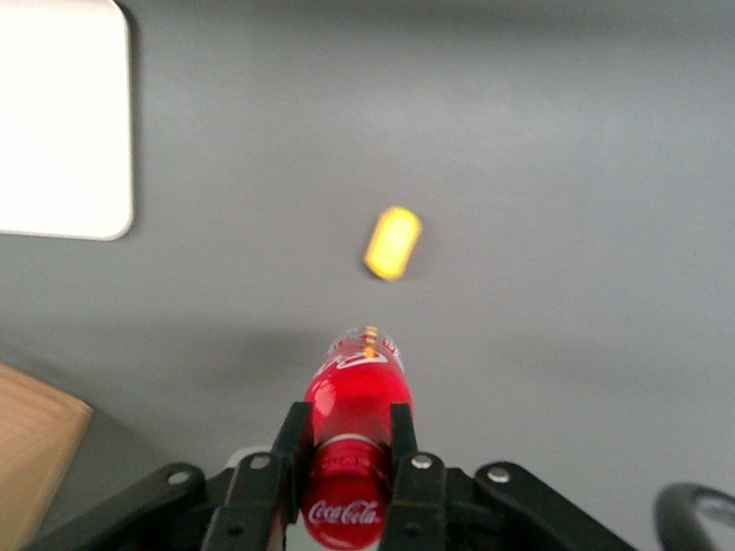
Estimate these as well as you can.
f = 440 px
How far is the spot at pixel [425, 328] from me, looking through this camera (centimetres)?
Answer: 55.2
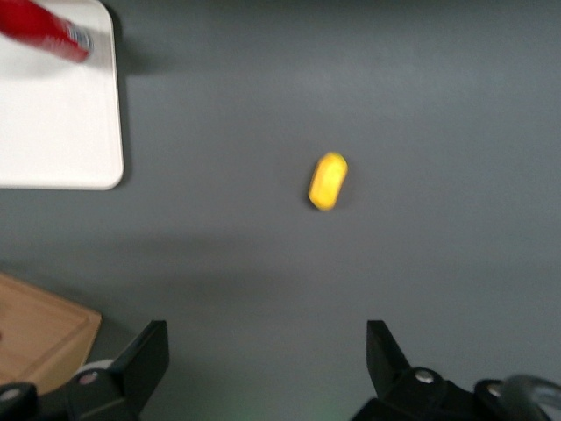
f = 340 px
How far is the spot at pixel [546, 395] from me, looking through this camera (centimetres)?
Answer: 17.6
